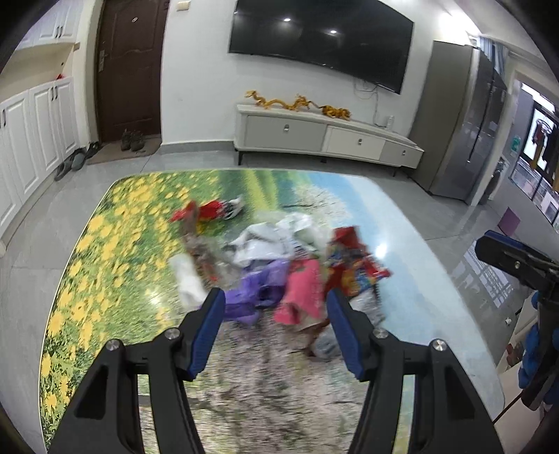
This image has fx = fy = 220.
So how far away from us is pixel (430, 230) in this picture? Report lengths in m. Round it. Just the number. 1.28
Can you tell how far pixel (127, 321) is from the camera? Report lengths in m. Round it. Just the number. 0.16
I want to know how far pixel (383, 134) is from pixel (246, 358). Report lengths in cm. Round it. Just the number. 194
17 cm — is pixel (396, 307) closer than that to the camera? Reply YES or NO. NO
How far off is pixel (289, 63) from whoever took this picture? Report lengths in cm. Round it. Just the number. 123
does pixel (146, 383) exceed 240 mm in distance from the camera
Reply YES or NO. NO
